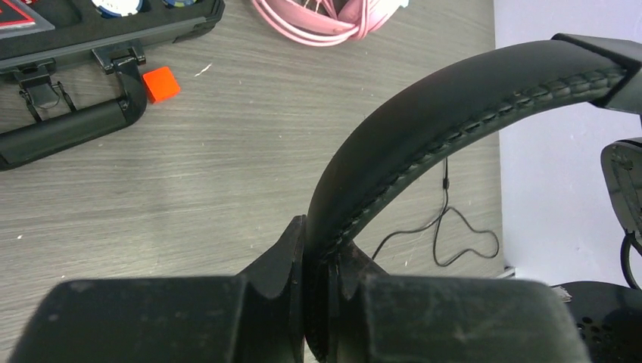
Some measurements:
1. The pink headphones doesn't move. Which way, right or left, does the orange cube at 161,85 need to travel in the image to reach it?
Right
2. Determine whether the pink headphones is down or up from the orange cube at 161,85 in the image.
Up
3. For grasp planning: is the width of the orange cube at 161,85 less than 2in?
Yep
